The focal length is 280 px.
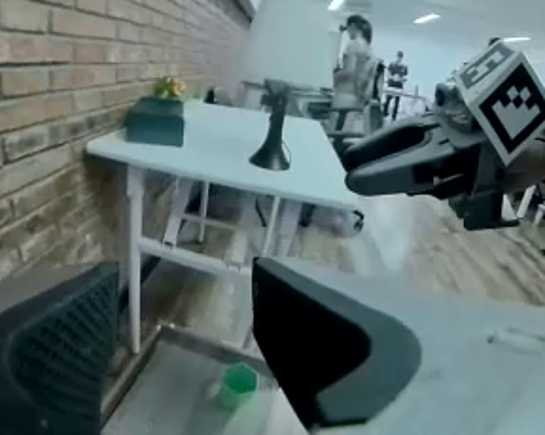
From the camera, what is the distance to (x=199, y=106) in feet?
3.709

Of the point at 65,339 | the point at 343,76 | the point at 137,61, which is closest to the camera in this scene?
the point at 65,339

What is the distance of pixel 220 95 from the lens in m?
1.622

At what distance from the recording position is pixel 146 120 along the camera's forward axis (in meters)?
0.593

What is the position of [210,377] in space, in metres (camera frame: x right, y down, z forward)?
(-0.115, 0.356, 0.631)

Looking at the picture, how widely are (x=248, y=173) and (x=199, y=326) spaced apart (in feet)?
2.567

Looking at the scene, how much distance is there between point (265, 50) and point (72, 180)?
52.3 cm

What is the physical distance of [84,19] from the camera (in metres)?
0.409

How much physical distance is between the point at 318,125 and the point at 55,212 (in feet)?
3.253

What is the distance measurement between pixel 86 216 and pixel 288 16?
0.687m

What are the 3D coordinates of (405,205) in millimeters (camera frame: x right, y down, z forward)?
(1177, -64, 2624)

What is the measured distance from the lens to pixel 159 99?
2.534ft

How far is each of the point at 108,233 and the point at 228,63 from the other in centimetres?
164.5

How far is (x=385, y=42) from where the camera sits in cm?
445.2

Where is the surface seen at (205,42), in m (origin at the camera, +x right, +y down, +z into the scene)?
(-0.319, -0.903, 1.278)

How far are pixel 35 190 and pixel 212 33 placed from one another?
53.79 inches

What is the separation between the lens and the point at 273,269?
0.099 metres

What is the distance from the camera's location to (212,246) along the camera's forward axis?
62.24 inches

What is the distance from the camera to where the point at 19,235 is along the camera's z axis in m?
0.438

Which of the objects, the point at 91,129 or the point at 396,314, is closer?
the point at 396,314

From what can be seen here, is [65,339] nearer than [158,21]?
Yes

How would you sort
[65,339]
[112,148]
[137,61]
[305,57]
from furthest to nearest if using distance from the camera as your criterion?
1. [137,61]
2. [112,148]
3. [305,57]
4. [65,339]

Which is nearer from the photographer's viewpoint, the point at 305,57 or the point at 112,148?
the point at 305,57
